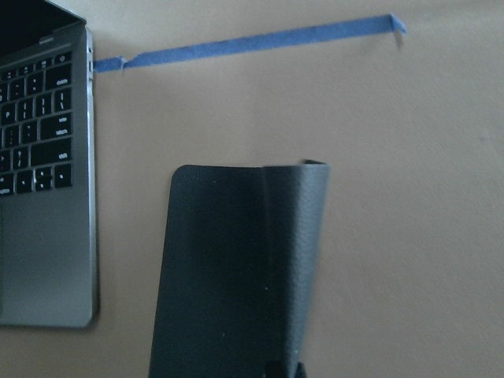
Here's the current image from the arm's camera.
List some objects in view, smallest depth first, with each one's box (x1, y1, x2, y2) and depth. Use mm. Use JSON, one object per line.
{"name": "blue tape strip", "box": [94, 13, 406, 72], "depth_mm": 196}
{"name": "gray laptop", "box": [0, 0, 97, 327], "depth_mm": 258}

